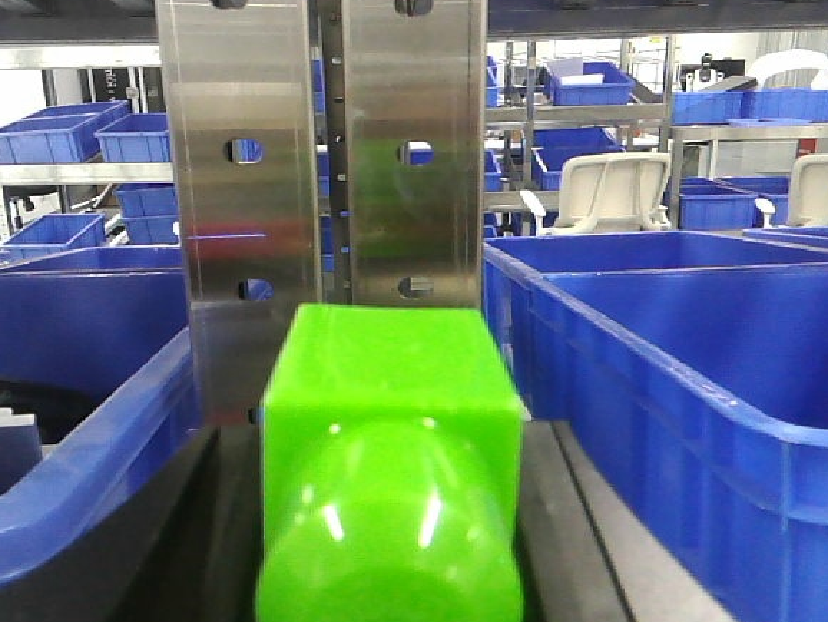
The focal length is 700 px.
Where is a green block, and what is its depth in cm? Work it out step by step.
Location: (388, 387)
Endpoints: (262, 473), (519, 473)
Apparent size = 519 - 262 = 257 px
Actual size: about 3.2 cm
Depth = focal length * actual size / apparent size = 700 * 3.2 / 257 = 8.7 cm
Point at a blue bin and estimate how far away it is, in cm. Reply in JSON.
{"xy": [675, 387], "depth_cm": 30.7}
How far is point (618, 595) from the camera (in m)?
0.07
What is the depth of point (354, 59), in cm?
21.9
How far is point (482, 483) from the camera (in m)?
0.08
